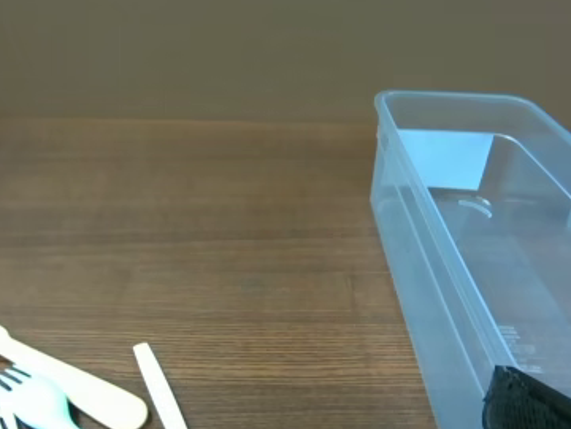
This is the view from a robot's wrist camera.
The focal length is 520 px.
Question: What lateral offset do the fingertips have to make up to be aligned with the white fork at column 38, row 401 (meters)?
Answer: 0.106 meters to the left

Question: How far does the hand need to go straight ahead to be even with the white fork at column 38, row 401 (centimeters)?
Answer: 12.6 centimeters

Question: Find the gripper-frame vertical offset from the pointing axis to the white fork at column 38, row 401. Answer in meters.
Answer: 0.136 meters down

